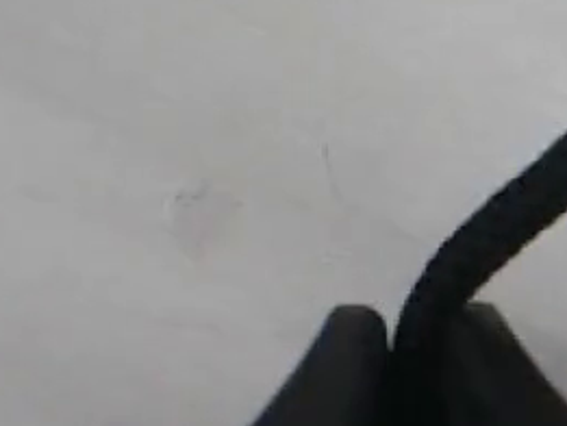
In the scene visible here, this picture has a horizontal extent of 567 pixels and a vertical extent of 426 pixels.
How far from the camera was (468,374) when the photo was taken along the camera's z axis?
98mm

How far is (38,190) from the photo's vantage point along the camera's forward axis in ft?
0.846

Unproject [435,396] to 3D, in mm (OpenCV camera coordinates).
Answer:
(15, 18, 107)

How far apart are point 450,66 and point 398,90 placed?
1.2cm

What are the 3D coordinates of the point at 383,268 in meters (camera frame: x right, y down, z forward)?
(0.019, 0.011, 0.206)

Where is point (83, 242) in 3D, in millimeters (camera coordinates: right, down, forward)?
(-45, 6, 248)

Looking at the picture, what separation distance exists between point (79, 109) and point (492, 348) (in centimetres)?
16.8

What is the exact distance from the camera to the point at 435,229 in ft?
0.660

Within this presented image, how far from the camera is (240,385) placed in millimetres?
222

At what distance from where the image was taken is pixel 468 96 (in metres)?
0.200

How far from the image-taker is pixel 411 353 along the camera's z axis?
0.372 feet

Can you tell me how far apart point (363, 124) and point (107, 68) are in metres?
0.070

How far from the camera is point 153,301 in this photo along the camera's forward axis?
0.236 m

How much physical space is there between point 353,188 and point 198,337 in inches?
1.85

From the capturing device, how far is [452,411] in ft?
0.317

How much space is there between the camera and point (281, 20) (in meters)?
0.225
